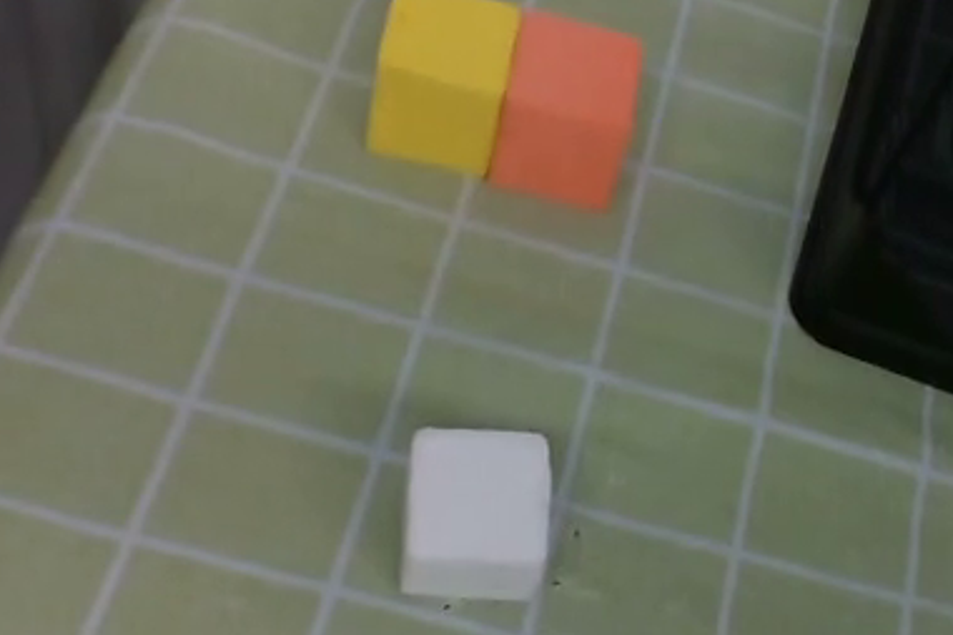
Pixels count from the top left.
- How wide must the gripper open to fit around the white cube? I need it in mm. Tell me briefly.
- Best guess: 35 millimeters.
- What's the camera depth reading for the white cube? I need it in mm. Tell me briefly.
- Approximately 383 millimeters.
